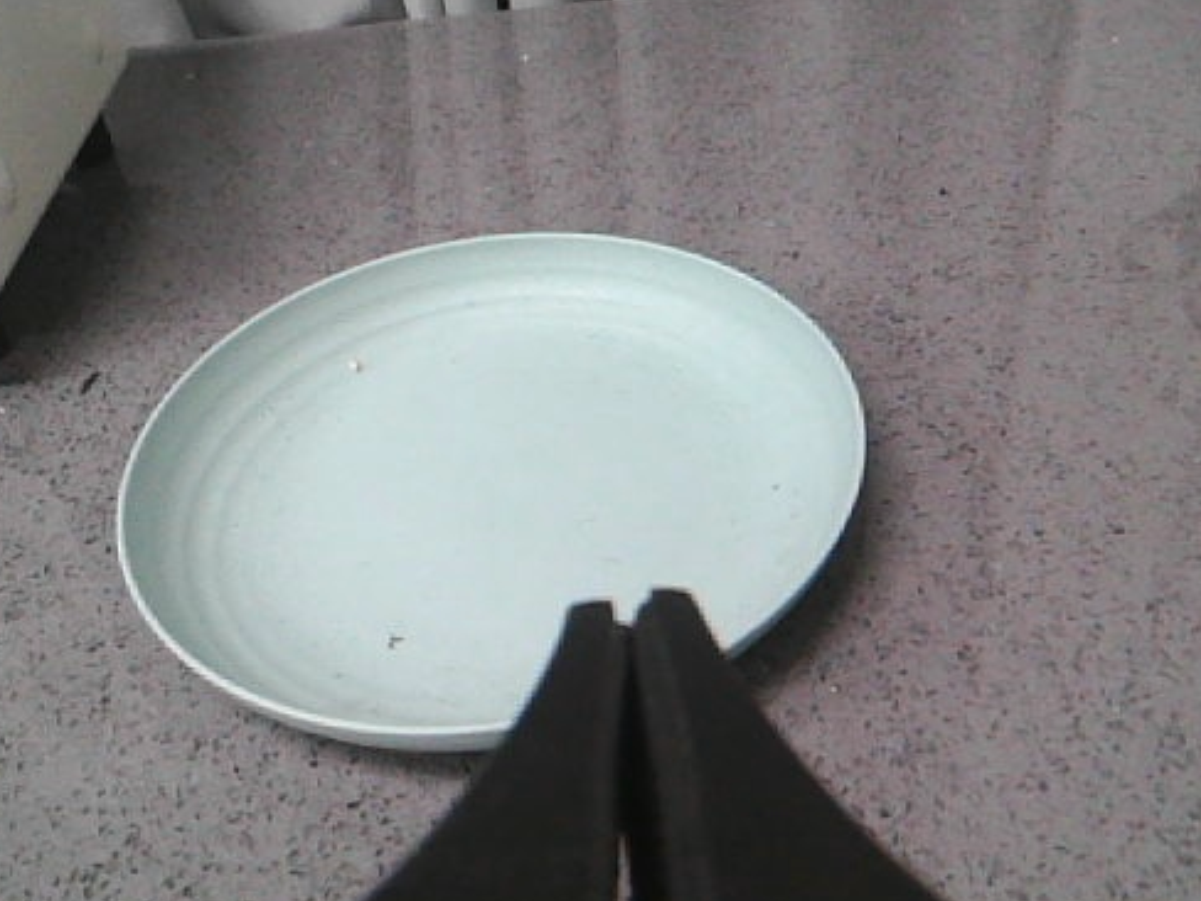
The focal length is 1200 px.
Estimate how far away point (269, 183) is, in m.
0.510
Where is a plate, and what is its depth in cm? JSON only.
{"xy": [466, 439], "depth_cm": 36.2}
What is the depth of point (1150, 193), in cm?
45.7
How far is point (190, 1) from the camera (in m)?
0.672
